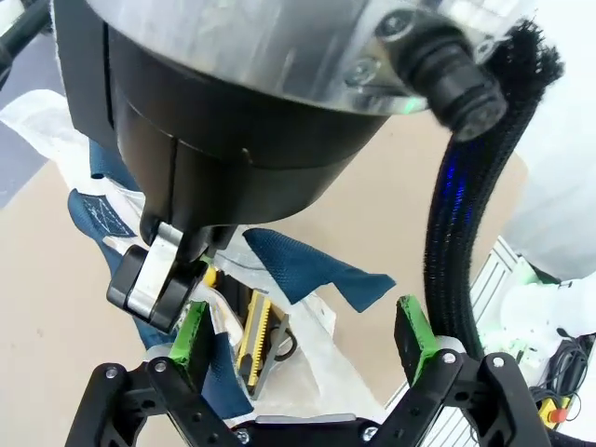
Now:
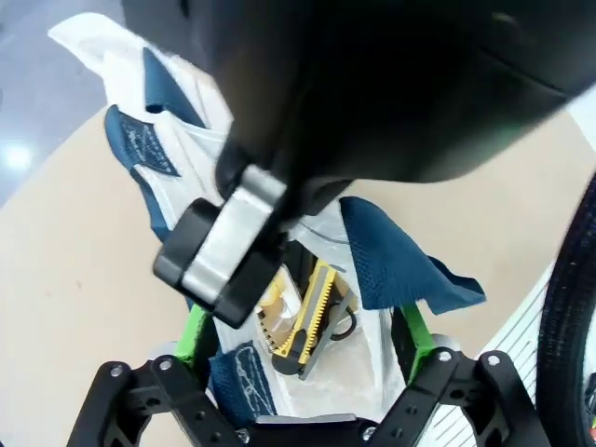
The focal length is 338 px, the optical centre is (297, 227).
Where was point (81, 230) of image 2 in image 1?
[36, 282]
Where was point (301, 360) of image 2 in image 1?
[250, 382]
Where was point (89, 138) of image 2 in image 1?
[36, 193]
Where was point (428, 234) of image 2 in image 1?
[356, 253]
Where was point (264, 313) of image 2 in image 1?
hidden
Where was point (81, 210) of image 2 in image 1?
[34, 263]
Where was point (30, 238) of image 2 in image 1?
out of view
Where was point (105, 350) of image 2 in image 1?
[71, 394]
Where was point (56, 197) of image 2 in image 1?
[10, 252]
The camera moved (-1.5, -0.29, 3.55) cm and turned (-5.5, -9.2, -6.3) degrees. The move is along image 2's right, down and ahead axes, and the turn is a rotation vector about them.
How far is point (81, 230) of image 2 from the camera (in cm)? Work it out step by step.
Match in image 1: (36, 282)
Lens distortion: too large to triangulate
Estimated depth ≈ 38.5 cm
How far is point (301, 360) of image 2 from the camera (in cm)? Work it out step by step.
Match in image 1: (250, 382)
Lens distortion: too large to triangulate
Estimated depth ≈ 36.3 cm
